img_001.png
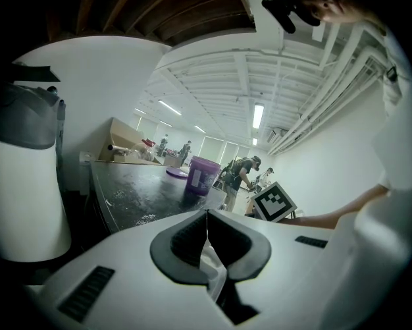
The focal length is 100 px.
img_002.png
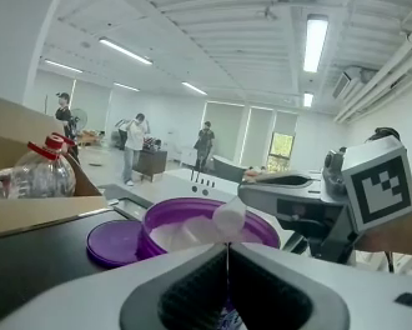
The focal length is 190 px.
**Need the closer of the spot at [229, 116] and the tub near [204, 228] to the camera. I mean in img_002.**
The tub near [204, 228].

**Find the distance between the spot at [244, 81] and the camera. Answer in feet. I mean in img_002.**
13.6 feet, roughly.

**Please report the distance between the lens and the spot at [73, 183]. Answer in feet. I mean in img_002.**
Looks like 2.2 feet.

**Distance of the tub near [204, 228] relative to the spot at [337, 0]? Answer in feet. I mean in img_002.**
They're about 7.2 feet apart.

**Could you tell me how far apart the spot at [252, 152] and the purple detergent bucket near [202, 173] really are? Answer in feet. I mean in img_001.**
The distance is about 14.4 feet.

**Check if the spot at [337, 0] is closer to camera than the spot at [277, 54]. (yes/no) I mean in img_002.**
Yes

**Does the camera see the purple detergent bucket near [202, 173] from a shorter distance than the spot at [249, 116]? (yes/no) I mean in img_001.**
Yes

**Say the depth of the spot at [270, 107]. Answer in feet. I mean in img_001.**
Depth: 5.8 feet.

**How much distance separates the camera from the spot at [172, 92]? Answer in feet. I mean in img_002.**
Approximately 15.3 feet.

